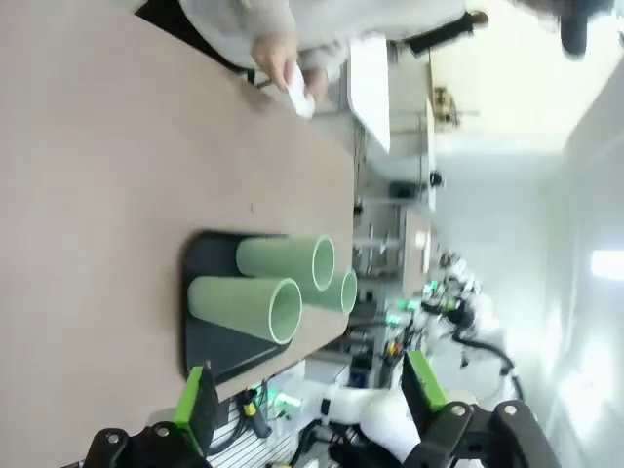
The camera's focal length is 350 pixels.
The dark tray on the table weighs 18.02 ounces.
[request] Is it point column 454, row 444 or point column 128, row 193 that's closer to the camera? Reply in plain English.
[reply] In the depth comparison of point column 454, row 444 and point column 128, row 193, the closer one is point column 454, row 444.
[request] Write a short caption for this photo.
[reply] Robot workspace with a person at the table
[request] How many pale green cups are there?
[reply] Three
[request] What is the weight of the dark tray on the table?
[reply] 18.02 ounces
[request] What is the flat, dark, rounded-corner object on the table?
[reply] It is a black tray.
